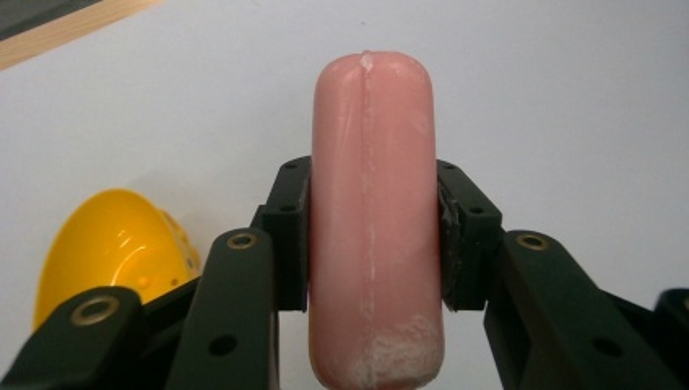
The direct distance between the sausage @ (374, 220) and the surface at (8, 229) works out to 283 millimetres.
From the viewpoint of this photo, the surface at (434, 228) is 89 millimetres away.
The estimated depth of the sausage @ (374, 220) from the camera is 84 millimetres.
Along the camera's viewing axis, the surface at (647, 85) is 285 millimetres out.
